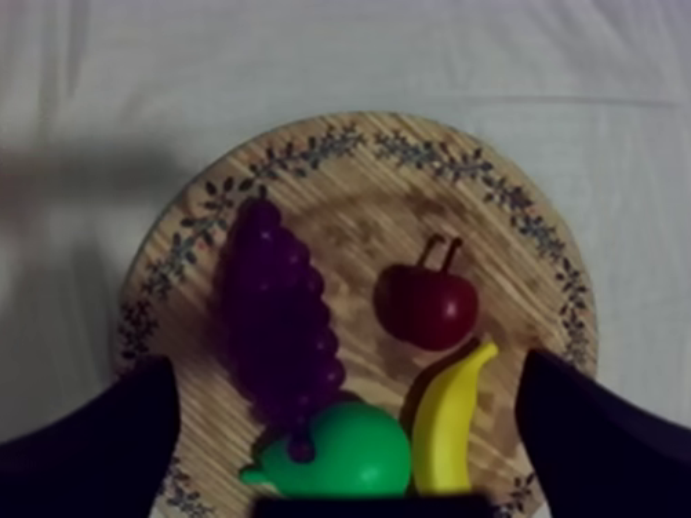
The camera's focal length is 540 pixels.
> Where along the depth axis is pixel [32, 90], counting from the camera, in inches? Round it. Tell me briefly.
The depth of pixel [32, 90] is 11 in.
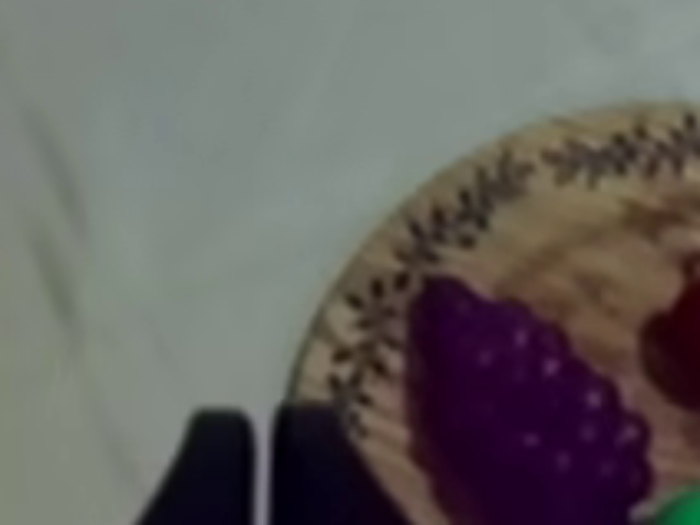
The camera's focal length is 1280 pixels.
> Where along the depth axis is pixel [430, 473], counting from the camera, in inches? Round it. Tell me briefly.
The depth of pixel [430, 473] is 18 in.
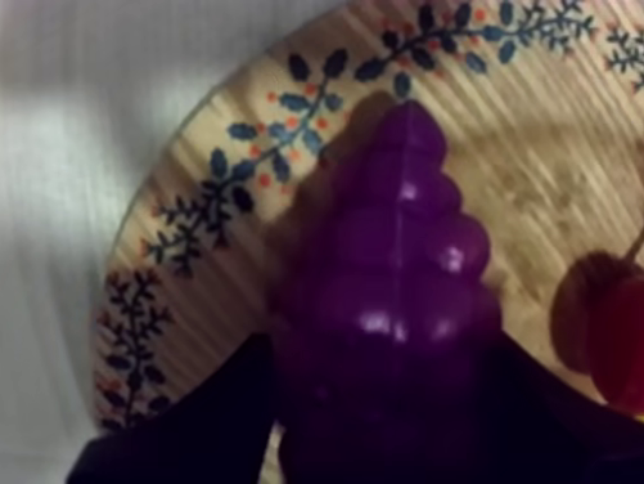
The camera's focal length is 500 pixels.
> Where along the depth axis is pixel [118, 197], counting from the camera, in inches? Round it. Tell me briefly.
The depth of pixel [118, 197] is 6 in.
